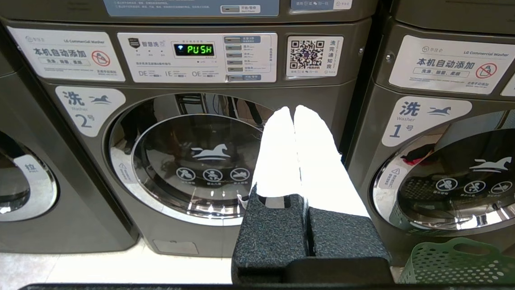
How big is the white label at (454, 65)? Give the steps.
Physical size ≈ 19.5 cm
Edge pixels: (396, 60), (506, 70)
Size in the image = sqrt((506 - 396)^2 + (70 - 60)^2) = 110 px
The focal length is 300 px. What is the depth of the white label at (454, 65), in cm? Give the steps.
Distance from the camera = focal length * physical size / size in the image = 300 * 19.5 / 110 = 53.2 cm
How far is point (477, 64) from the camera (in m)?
0.527
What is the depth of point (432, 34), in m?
0.501
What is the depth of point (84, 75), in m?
0.580
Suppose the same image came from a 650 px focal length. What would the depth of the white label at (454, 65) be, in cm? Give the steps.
Distance from the camera = focal length * physical size / size in the image = 650 * 19.5 / 110 = 115.2 cm
